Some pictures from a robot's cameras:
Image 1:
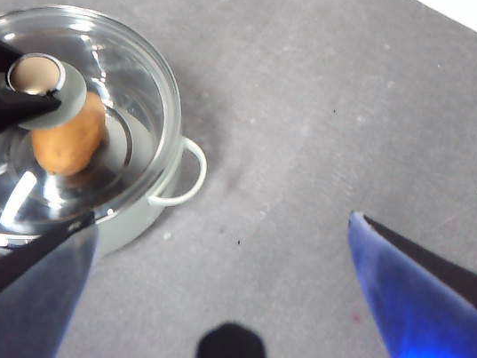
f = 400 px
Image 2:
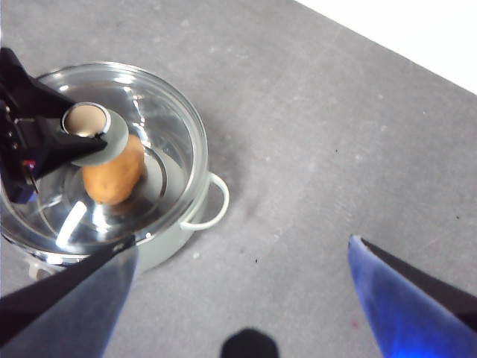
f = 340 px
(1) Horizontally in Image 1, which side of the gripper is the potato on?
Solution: left
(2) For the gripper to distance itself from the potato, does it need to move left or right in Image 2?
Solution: right
